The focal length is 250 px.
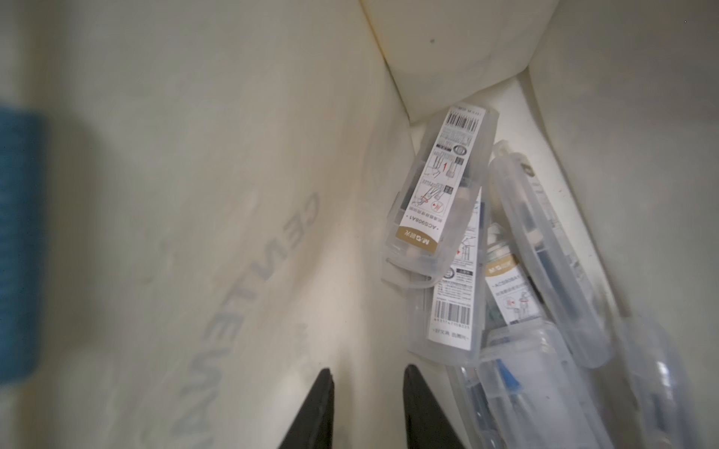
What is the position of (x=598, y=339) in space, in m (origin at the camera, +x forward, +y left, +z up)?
(0.153, -0.144, -0.061)

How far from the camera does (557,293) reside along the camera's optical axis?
0.161 meters

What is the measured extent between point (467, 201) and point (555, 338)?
0.317ft

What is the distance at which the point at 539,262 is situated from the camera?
16.7cm

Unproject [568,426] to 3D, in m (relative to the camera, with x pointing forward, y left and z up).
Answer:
(0.150, -0.123, -0.108)

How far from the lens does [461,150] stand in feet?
0.627

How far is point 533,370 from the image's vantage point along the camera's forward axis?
15.5cm

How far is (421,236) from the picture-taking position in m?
0.178

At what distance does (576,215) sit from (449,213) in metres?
0.106

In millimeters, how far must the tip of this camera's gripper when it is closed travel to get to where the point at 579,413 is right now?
151

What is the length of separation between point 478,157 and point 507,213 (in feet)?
0.144

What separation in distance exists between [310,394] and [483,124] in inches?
8.04

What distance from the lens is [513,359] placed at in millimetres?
159

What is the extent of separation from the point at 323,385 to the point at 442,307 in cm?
11.3

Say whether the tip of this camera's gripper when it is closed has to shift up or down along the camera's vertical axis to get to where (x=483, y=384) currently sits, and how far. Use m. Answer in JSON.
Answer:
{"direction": "down", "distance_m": 0.045}

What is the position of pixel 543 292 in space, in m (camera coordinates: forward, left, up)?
(0.167, -0.120, -0.037)

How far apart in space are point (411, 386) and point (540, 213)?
14.7cm

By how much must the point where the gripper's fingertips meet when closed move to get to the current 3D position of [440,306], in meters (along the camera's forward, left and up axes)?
(0.079, -0.053, 0.003)

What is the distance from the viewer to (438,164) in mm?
191

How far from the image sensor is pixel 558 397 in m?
0.151

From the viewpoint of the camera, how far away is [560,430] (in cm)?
15.1
